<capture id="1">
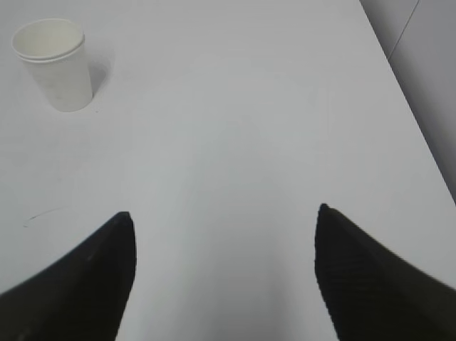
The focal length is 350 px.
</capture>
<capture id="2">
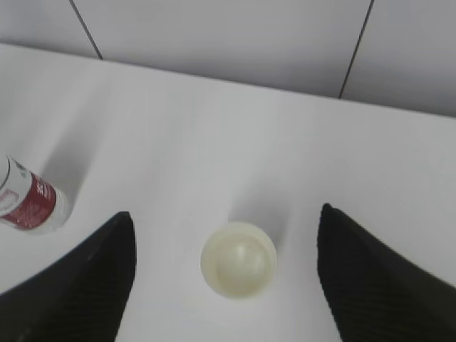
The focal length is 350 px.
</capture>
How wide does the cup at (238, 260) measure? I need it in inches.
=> 3.0 inches.
